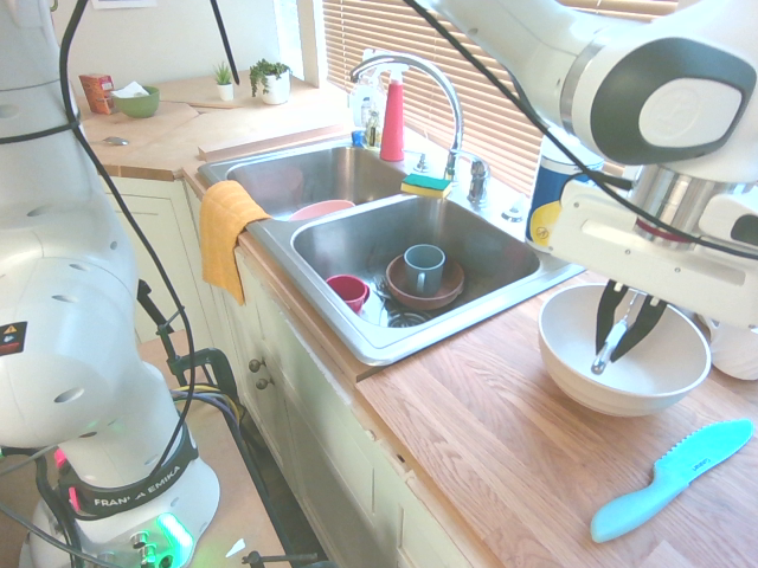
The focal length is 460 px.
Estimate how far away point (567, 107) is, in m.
0.354
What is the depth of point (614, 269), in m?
0.456
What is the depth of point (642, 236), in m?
0.431
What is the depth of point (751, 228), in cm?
36.3
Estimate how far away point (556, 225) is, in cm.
47.8
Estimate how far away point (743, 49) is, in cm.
30.9
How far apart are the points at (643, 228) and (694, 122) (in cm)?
12.3
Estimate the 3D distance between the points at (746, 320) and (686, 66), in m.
0.234
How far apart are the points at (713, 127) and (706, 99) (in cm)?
2.2
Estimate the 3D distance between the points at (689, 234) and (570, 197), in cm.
11.3
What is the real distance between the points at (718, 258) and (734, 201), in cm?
5.9
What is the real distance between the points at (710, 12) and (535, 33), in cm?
12.5
